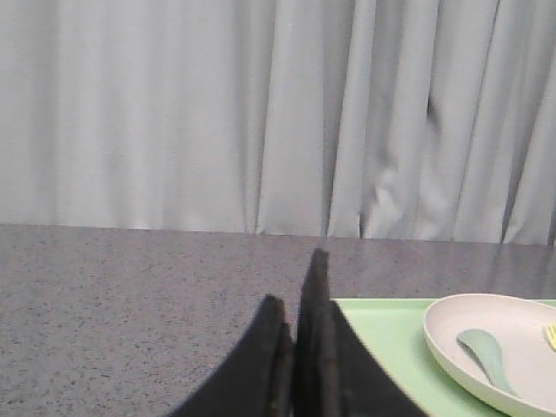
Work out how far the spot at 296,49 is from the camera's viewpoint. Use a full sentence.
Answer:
The camera's distance to the spot at 296,49 comes out to 76.8 cm.
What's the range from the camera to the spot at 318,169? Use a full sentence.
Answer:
Measured from the camera, the spot at 318,169 is 84.2 cm away.
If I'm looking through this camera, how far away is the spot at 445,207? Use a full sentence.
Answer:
The photo places the spot at 445,207 at a depth of 92.1 cm.
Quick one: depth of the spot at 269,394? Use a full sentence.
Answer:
In this image, the depth of the spot at 269,394 is roughly 7.9 cm.
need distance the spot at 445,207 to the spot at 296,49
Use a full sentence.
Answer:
From the spot at 445,207 to the spot at 296,49 it is 35.2 cm.
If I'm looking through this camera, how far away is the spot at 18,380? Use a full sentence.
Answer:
Relative to the camera, the spot at 18,380 sits at a depth of 44.7 cm.
